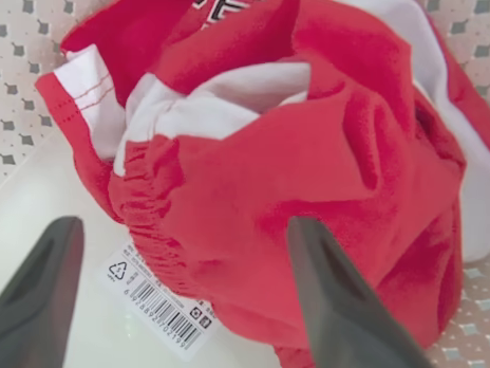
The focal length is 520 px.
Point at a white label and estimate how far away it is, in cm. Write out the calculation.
Position in the image: (181, 319)
Opposite edges: (112, 254), (205, 341)
Span in pixels = √((205 - 112)² + (341 - 254)²) = 127 px
Physical span ≈ 5.8 cm
Depth = focal length · physical span / span in pixels = 520 · 5.8 / 127 = 23.7 cm
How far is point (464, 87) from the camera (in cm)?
17.6
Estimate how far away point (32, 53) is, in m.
0.206
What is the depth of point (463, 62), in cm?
17.6
